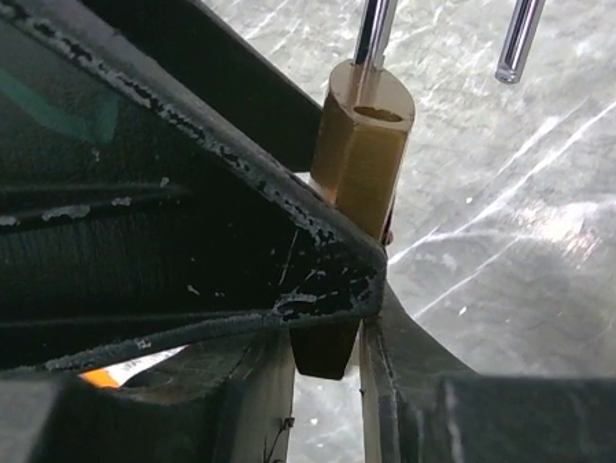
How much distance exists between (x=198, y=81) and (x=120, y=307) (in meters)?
0.075

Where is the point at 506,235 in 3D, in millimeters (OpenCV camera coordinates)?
(84, 2, 222)

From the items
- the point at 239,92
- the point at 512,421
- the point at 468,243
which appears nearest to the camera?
the point at 512,421

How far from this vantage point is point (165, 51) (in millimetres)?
136

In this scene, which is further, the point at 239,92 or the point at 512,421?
the point at 239,92

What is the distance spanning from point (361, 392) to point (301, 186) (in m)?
0.050

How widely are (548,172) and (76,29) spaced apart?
20.0 centimetres

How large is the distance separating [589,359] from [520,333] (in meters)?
0.027

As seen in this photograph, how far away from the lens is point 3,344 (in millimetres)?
81

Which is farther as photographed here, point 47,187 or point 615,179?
point 615,179

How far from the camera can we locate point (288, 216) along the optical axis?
0.266 ft

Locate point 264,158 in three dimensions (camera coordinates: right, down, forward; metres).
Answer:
(-0.006, -0.010, 0.078)

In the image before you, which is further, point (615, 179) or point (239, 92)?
point (615, 179)

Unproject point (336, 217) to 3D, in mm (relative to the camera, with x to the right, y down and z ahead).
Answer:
(5, -2, 84)

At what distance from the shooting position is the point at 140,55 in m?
0.073

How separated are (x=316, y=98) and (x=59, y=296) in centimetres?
26.8

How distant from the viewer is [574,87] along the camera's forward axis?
221mm

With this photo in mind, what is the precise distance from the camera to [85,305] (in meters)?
0.084

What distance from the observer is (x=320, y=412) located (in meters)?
0.043

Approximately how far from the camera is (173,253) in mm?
82

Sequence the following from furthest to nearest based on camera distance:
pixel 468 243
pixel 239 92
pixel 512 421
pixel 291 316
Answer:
pixel 468 243
pixel 239 92
pixel 291 316
pixel 512 421

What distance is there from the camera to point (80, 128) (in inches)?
2.82
